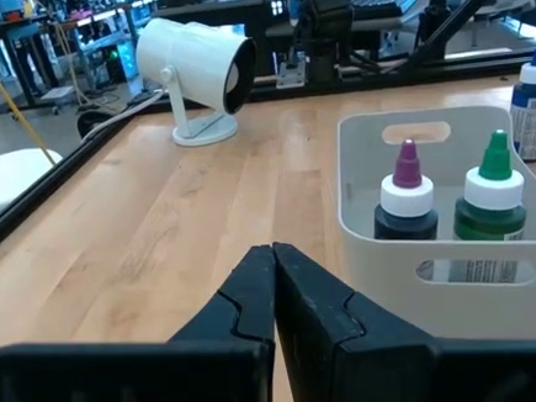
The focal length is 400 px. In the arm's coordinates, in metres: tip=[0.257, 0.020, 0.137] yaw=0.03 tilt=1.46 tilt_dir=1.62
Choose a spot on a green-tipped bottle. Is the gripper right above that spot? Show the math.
Green-tipped bottle: at (489, 209)
Going straight down, the gripper lands: below the image
Gap right in the image ≈ 0.126 m
Gap up in the image ≈ 0.104 m
Image right, in the arm's axes = (cos(yaw), sin(yaw)) = (cos(0.03), sin(0.03)) = (1.000, 0.030)
Image up, in the arm's axes = (-sin(yaw), cos(yaw)) = (-0.030, 1.000)
Move = gap right × image right + gap up × image up = 0.126 × (1.000, 0.030) + 0.104 × (-0.030, 1.000) = (0.123, 0.108) m
New position = tip + move = (0.257, 0.020) + (0.123, 0.108) = (0.380, 0.128) m
Distance to move = √(0.123² + 0.108²) = 0.164 m
Lined up (within 0.02 m)? 0.164 ≥ 0.02, so no
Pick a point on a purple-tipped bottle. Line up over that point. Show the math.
Purple-tipped bottle: at (407, 217)
Going straight down, the gripper lands: below the image
Gap right in the image ≈ 0.083 m
Gap up in the image ≈ 0.113 m
Image right, in the arm's axes = (cos(yaw), sin(yaw)) = (cos(0.03), sin(0.03)) = (1.000, 0.030)
Image up, in the arm's axes = (-sin(yaw), cos(yaw)) = (-0.030, 1.000)
Move = gap right × image right + gap up × image up = 0.083 × (1.000, 0.030) + 0.113 × (-0.030, 1.000) = (0.080, 0.115) m
New position = tip + move = (0.257, 0.020) + (0.080, 0.115) = (0.337, 0.135) m
Distance to move = √(0.080² + 0.115²) = 0.140 m
Already lined up (within 0.02 m)? 0.140 ≥ 0.02, so no
